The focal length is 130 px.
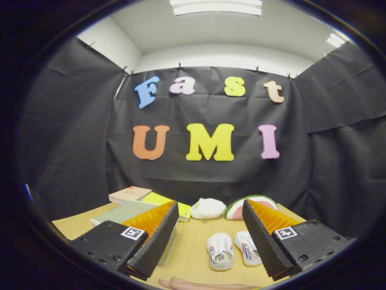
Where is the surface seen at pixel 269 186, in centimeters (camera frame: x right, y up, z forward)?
(56.4, -35.4, 80.2)

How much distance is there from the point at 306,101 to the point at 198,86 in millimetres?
985

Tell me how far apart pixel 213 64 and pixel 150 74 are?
0.615 m

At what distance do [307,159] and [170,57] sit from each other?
175.6 centimetres

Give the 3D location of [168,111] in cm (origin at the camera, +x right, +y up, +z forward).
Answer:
(-19.2, 29.2, 95.1)

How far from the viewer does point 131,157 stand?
0.912 metres

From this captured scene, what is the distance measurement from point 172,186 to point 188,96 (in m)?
0.769

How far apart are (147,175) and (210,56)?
1376mm

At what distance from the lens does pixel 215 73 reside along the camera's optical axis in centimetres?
95.6

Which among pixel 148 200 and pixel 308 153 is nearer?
pixel 148 200

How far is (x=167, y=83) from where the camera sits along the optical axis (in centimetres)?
99.2

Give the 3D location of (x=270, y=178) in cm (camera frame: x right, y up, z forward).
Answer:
(57.5, -28.5, 80.8)

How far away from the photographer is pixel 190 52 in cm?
106.2

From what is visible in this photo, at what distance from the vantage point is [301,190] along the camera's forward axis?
72.0 centimetres

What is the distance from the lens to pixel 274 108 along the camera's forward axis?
863mm

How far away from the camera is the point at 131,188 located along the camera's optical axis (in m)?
0.669

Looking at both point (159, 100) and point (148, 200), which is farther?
point (159, 100)

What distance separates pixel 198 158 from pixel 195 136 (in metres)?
0.173

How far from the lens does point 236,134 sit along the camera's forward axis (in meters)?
0.873

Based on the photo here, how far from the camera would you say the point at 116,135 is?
91.4cm

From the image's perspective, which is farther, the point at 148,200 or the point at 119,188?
the point at 119,188
